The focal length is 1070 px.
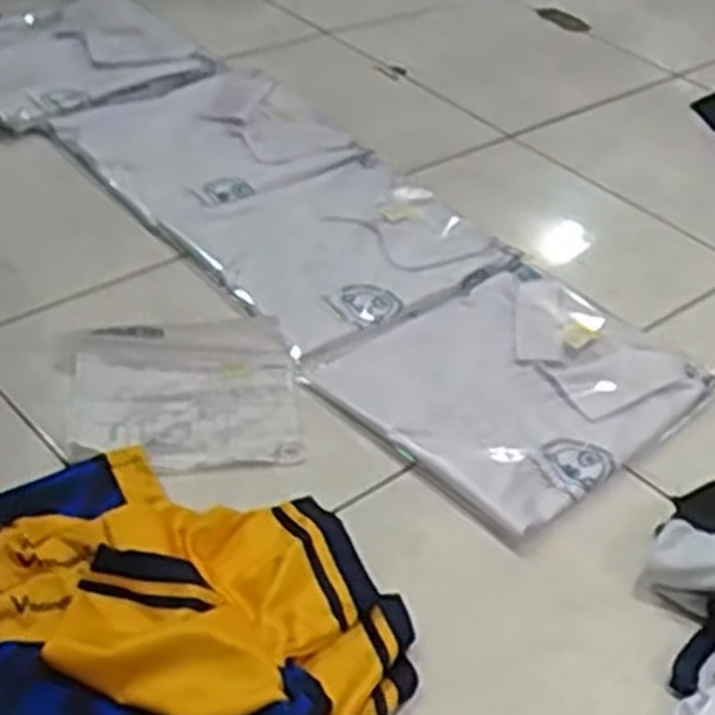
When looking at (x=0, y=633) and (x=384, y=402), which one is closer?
(x=0, y=633)

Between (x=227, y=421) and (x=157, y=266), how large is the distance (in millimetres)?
214

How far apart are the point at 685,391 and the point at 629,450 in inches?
3.97

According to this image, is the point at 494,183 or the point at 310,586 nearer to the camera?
the point at 310,586

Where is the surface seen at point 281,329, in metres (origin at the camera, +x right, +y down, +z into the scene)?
(-0.072, -0.026, 1.027)

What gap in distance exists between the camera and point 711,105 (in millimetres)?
1483

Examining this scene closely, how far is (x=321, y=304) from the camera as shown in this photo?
1.075 meters

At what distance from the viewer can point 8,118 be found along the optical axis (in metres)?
1.164

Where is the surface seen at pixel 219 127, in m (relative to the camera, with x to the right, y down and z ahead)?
(-0.162, -0.270, 1.289)

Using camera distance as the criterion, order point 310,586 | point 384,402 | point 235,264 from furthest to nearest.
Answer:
1. point 235,264
2. point 384,402
3. point 310,586

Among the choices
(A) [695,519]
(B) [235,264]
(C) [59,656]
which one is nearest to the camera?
(C) [59,656]

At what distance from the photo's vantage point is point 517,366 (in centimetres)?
102.1

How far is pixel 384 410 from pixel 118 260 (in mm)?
321

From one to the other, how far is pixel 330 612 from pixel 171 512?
0.517 ft

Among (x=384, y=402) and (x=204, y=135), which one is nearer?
(x=384, y=402)

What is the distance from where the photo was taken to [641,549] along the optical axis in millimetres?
876

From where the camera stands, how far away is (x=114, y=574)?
0.756 m

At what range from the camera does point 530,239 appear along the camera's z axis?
1.373 meters

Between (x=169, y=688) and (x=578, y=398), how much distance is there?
1.583ft

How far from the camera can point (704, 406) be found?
1.017m

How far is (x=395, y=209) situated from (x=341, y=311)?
187mm

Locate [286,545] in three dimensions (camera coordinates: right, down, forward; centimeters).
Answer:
(-5.5, 14.5, 82.7)

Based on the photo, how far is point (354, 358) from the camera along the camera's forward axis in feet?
3.352
